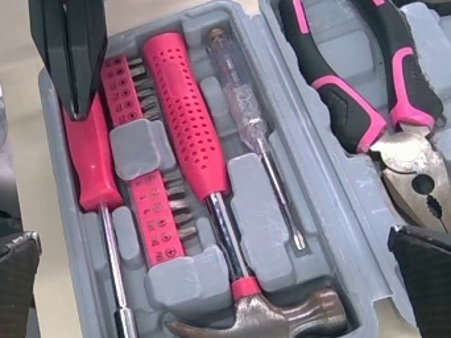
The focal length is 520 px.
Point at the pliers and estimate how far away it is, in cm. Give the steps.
Location: (420, 185)
Endpoints: (333, 132), (431, 89)
Size in the image = sqrt((431 - 333)^2 + (132 - 89)^2) = 107 px
Real size ≈ 4.9 cm
Distance = focal length * real size / size in the image = 520 * 4.9 / 107 = 23.8 cm
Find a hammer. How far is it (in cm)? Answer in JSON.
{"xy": [264, 330], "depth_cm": 21.5}
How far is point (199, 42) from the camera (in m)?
0.29
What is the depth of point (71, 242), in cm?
25.0
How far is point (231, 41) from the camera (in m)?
0.28
